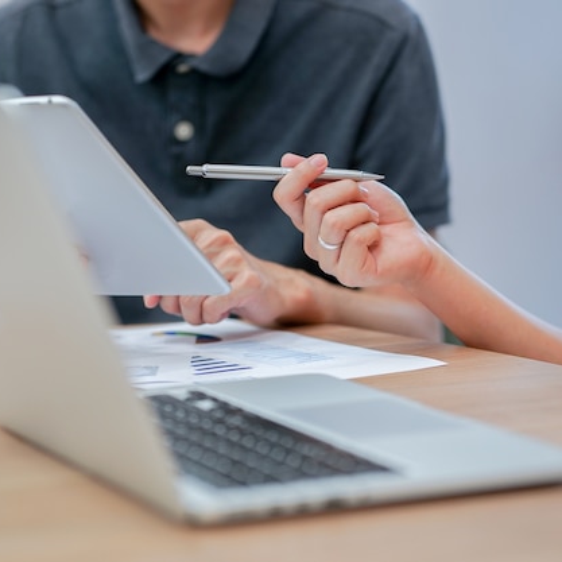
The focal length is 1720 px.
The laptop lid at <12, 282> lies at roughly 0.87 metres from the camera.
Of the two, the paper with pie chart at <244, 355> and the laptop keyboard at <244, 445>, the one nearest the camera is the laptop keyboard.
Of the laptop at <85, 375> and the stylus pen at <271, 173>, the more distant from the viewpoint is the stylus pen.
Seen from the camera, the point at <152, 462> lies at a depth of 0.80 metres.
